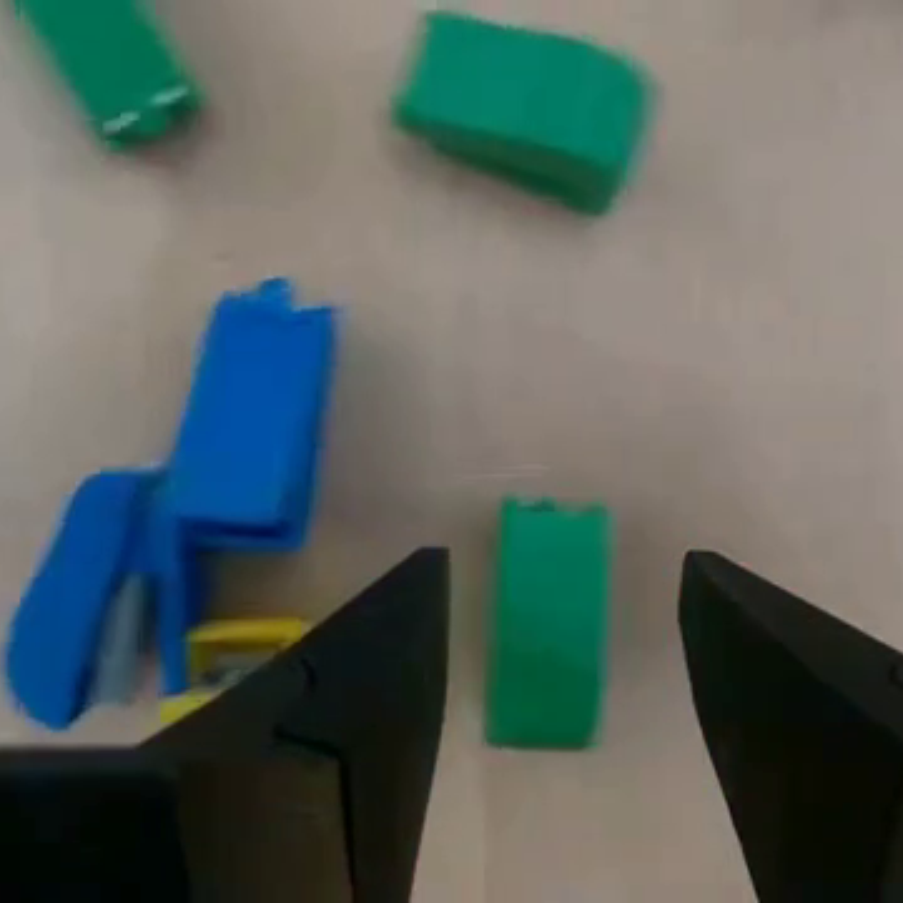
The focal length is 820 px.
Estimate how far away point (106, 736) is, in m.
0.13
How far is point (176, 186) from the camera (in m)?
0.13
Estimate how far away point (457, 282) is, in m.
0.14
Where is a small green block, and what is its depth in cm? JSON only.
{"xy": [520, 99], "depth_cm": 12.0}
